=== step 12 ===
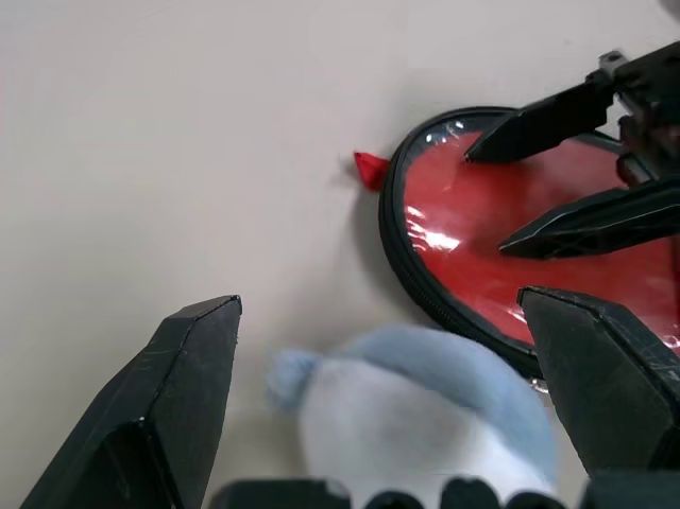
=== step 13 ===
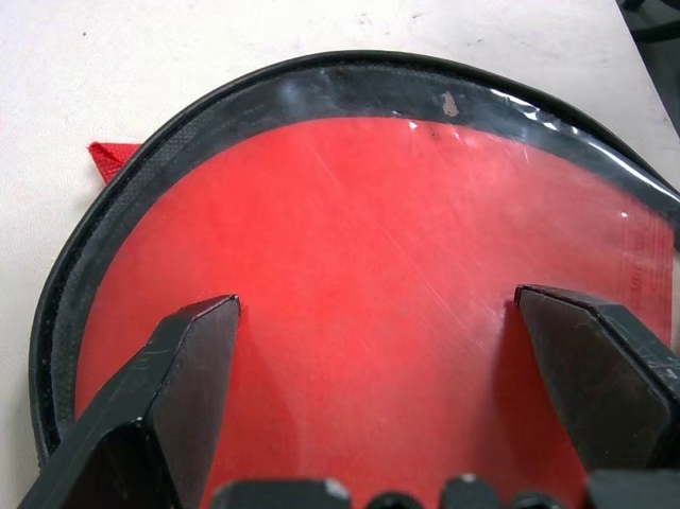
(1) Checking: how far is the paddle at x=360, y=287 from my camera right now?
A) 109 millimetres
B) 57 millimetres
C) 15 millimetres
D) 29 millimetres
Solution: A
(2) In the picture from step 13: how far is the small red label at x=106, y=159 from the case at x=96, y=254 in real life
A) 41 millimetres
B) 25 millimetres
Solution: A
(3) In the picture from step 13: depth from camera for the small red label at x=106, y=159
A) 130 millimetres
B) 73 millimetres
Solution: A
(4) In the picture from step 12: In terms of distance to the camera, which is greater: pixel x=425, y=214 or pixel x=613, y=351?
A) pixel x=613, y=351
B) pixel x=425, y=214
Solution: B
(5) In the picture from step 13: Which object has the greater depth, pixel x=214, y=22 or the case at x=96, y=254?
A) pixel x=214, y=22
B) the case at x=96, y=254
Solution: A
